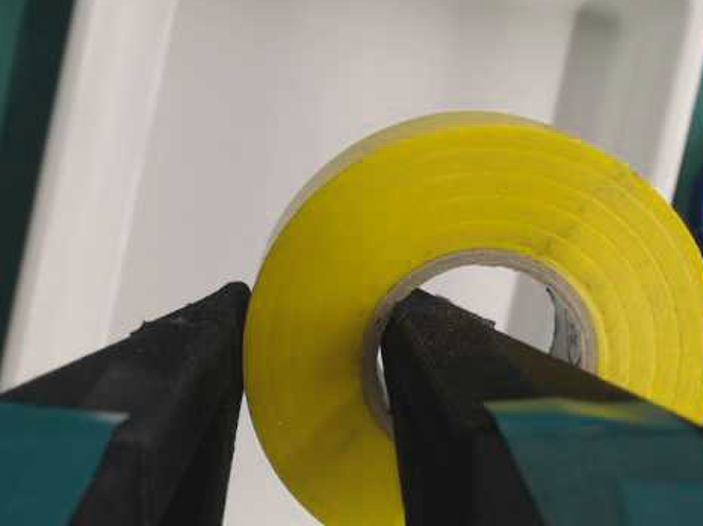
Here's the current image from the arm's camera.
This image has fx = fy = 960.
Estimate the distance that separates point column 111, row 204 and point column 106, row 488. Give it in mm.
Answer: It's about 307 mm.
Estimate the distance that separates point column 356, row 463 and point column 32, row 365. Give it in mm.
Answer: It's about 233 mm.
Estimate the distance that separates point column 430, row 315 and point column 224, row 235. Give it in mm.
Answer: It's about 255 mm.
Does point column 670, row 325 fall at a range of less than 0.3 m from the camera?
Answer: Yes
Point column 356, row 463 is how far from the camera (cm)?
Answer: Roughly 14.8 cm from the viewpoint.
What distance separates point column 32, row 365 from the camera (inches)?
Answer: I'd say 13.7 in.
